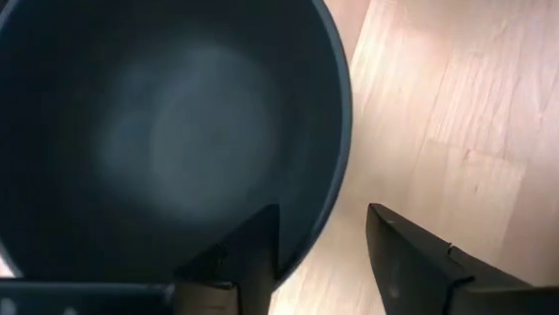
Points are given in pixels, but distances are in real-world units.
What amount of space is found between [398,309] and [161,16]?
6.13 inches

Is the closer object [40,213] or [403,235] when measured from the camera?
[403,235]

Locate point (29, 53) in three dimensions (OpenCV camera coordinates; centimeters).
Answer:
(-10.4, -4.3, 13.8)

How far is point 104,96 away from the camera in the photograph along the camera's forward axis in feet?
0.535

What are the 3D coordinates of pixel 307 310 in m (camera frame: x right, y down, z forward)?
(0.015, 0.081, 0.166)

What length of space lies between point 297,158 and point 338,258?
59 mm

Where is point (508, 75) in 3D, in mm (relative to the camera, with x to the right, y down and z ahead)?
(112, -40, 149)

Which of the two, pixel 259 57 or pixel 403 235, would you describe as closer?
pixel 403 235

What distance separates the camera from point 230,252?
0.226ft

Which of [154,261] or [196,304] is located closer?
[196,304]

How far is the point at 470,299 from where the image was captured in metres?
0.051

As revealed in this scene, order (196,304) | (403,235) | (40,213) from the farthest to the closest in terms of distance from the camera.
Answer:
(40,213), (403,235), (196,304)

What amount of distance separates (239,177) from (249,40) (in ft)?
0.221

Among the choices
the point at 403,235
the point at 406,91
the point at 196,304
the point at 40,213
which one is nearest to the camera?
the point at 196,304

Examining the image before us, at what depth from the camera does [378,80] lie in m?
0.166

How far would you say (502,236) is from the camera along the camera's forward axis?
0.471 feet

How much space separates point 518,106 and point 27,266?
0.725ft

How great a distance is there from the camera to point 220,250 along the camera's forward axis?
69mm

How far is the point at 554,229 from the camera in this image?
13.8cm

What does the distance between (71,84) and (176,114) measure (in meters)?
0.048

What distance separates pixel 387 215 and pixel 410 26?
0.118 meters

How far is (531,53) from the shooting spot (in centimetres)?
14.7

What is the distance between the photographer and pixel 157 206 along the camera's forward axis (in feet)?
0.548
